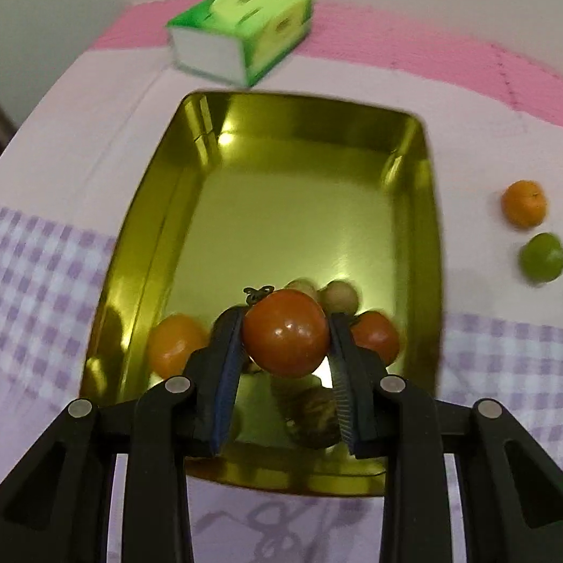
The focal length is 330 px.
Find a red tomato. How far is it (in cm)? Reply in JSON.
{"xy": [286, 336], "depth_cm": 10.2}
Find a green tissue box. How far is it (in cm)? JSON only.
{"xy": [241, 30], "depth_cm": 24.3}
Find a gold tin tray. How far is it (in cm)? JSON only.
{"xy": [259, 188], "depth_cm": 24.0}
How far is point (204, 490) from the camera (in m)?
0.153
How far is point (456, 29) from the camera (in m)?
0.358
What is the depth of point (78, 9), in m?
0.419
